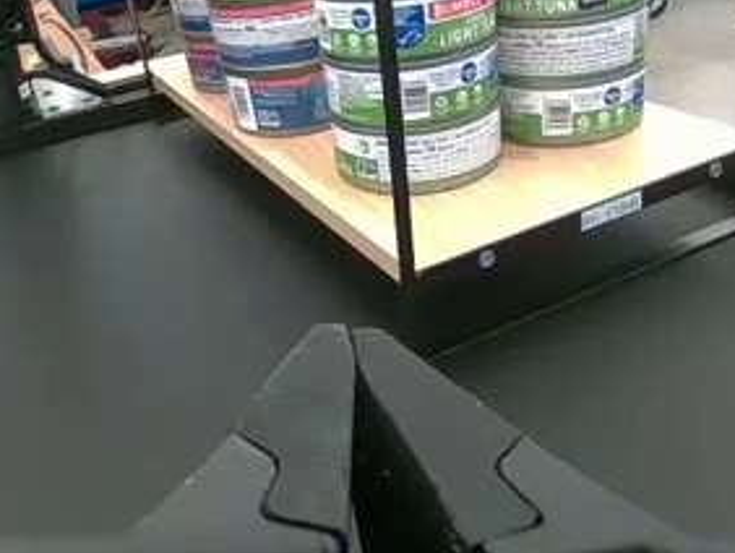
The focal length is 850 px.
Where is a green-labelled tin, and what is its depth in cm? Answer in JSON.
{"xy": [572, 116], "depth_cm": 40.9}
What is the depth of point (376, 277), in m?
0.426
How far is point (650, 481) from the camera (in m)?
0.283
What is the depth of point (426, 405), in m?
0.081
